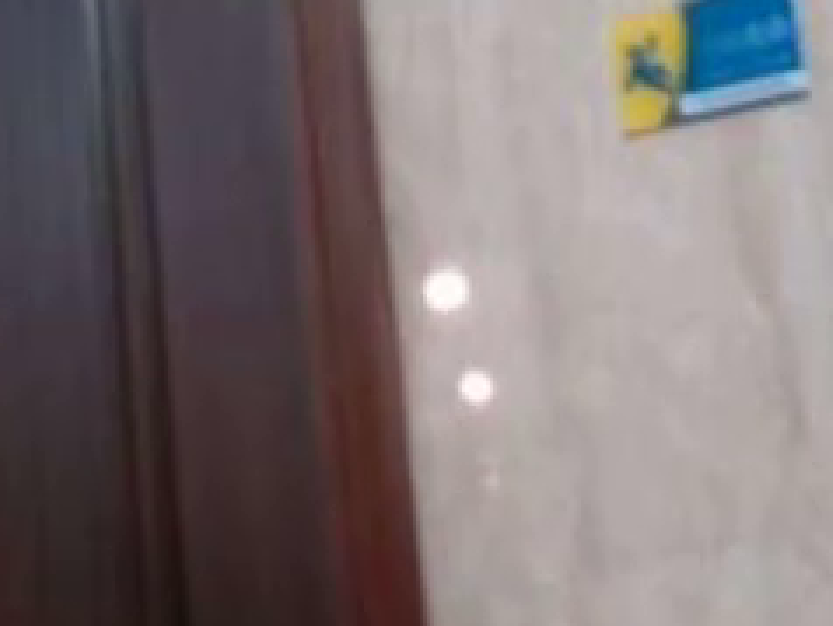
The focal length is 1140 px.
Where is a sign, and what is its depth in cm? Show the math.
Location: (722, 54)
Edge pixels: (616, 80), (799, 34)
Apparent size = √((799 - 616)² + (80 - 34)²) = 189 px
True size ≈ 12.3 cm
Depth = focal length · true size / apparent size = 1140 · 12.3 / 189 = 74.2 cm
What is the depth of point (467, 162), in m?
0.76
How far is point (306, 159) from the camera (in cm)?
74.9
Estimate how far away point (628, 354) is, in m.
0.73
